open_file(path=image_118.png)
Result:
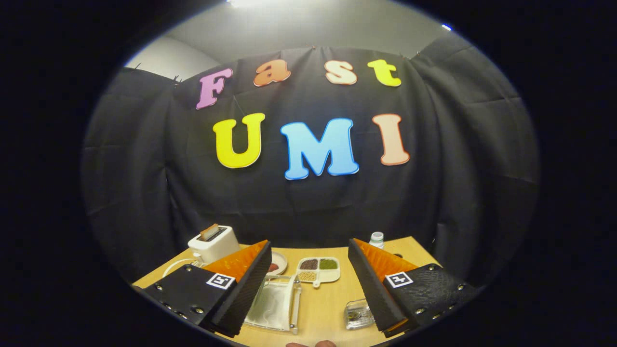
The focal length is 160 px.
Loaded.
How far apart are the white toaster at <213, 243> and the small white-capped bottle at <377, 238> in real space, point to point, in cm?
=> Roughly 53.0 cm in a straight line.
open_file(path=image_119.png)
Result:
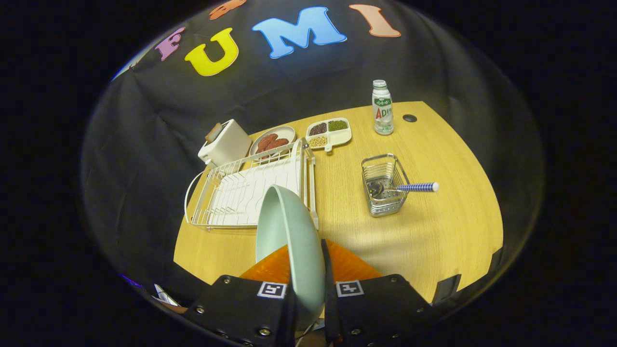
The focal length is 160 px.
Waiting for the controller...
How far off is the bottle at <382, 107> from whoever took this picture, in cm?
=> Close to 35.8 cm.
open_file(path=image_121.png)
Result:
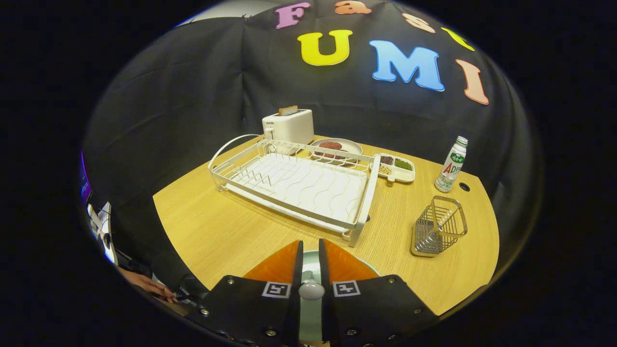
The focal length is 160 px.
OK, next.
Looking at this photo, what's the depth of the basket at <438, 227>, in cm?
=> The camera is 17.2 cm from the basket at <438, 227>.
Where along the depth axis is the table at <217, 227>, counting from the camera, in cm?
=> The depth is 30.8 cm.
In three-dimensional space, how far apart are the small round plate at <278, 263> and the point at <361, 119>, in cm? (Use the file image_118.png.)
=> Around 80.4 cm, point to point.
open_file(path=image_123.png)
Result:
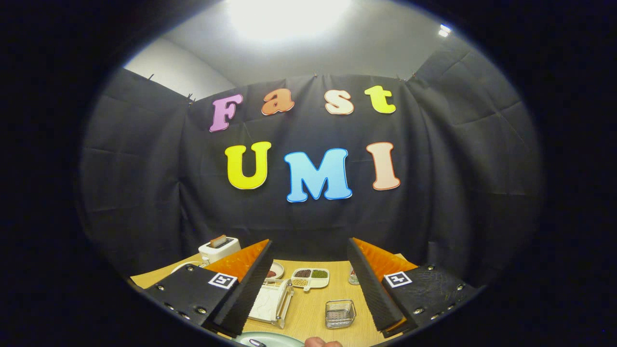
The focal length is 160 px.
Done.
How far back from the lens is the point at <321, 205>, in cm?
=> 80.5 cm or so.
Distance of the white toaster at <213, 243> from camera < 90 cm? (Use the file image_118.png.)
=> Yes
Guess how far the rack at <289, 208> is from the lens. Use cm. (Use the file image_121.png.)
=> Roughly 27.9 cm from the viewpoint.
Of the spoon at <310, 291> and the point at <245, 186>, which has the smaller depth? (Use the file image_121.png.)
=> The spoon at <310, 291>, by the look of it.
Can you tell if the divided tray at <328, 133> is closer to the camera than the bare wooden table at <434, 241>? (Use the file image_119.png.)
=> No
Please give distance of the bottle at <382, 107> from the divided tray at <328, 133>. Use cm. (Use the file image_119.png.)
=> Just about 20.7 cm.
